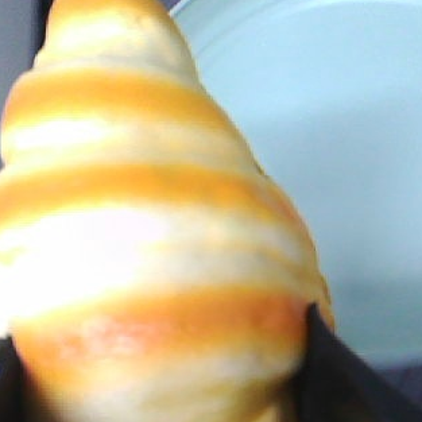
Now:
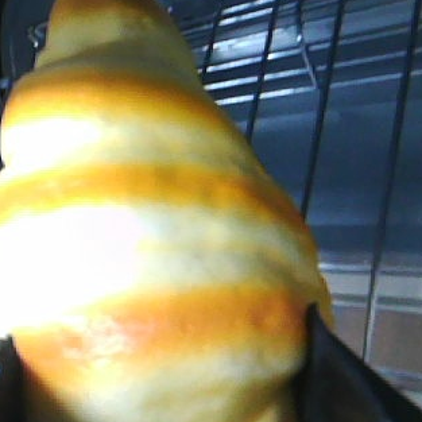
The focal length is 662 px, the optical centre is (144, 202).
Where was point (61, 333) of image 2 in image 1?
moved
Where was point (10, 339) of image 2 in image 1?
moved
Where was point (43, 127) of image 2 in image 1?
moved
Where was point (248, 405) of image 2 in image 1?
moved
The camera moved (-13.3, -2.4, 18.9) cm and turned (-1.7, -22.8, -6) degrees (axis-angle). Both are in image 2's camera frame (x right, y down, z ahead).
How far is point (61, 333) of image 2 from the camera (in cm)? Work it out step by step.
In image 1: it moved, so can't triangulate
Depth: about 9.8 cm
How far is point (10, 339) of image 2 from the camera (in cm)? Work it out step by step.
In image 1: it moved, so can't triangulate
Depth: about 10.9 cm
